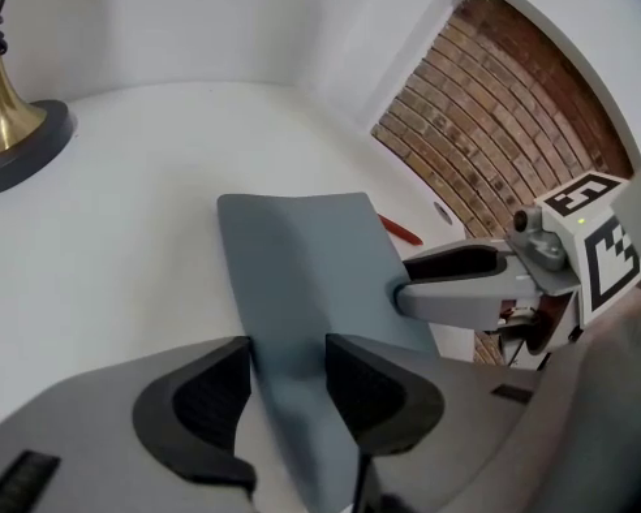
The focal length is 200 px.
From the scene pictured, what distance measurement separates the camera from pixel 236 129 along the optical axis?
20.4 cm

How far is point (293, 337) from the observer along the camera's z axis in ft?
0.360

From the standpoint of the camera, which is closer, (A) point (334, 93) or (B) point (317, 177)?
(B) point (317, 177)

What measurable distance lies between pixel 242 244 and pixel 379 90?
733 millimetres

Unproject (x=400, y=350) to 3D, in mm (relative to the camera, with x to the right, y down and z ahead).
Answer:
(33, 38, 75)

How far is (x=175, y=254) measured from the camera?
107 millimetres

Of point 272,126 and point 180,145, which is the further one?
point 272,126

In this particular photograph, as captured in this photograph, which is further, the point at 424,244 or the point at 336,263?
the point at 424,244

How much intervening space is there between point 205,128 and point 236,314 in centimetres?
21.5

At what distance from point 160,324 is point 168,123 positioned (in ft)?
0.719

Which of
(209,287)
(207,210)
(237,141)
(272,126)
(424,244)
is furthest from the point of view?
(424,244)

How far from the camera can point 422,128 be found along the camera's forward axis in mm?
654

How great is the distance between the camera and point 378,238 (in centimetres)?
15.9

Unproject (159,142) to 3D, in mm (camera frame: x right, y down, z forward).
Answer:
(-158, -112, 135)

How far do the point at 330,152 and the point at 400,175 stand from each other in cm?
21.1

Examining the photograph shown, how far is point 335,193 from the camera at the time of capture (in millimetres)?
236

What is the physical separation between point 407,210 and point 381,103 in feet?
1.931

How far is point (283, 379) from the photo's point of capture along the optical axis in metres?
0.101

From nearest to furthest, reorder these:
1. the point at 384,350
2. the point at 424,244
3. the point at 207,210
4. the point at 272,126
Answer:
the point at 384,350 < the point at 207,210 < the point at 272,126 < the point at 424,244

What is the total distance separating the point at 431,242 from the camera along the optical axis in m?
0.312

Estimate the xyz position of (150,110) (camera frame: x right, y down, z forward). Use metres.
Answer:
(-0.203, -0.178, 0.144)

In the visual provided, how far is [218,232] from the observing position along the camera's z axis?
13.0 cm

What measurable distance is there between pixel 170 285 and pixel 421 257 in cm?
20.4
